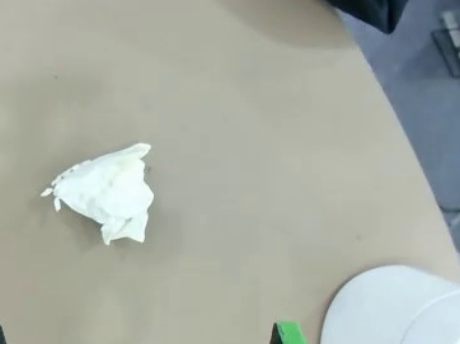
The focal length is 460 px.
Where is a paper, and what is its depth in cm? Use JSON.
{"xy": [104, 188], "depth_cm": 28.5}
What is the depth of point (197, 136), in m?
0.319
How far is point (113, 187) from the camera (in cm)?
28.7
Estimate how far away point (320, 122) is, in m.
0.349
